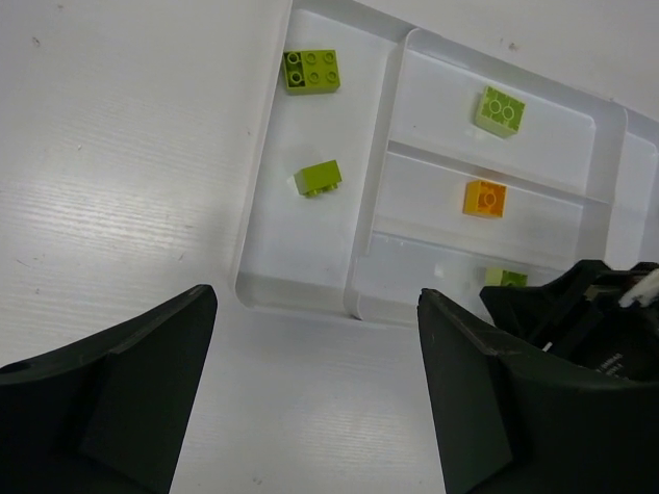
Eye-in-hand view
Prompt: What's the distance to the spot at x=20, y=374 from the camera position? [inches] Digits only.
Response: 2.6

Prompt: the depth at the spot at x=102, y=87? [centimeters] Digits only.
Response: 32.1

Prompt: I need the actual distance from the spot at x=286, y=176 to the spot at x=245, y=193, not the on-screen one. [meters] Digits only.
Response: 0.040

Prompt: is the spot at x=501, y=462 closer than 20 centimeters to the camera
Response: yes

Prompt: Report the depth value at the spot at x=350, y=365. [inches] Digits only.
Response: 15.2

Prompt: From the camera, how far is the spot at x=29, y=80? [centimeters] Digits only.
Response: 30.7

